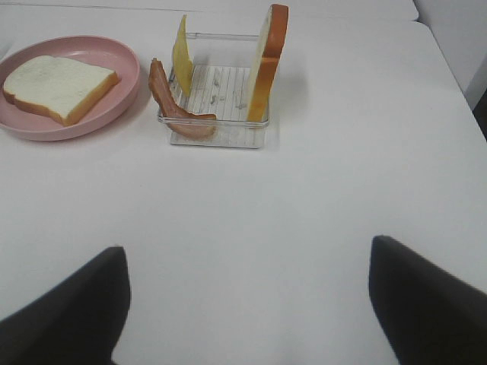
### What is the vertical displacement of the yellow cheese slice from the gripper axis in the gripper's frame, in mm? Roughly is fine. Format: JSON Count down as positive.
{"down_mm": -22}

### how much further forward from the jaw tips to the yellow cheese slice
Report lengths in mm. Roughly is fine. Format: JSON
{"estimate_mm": 441}

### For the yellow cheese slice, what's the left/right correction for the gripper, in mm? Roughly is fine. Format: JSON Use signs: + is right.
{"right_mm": -76}

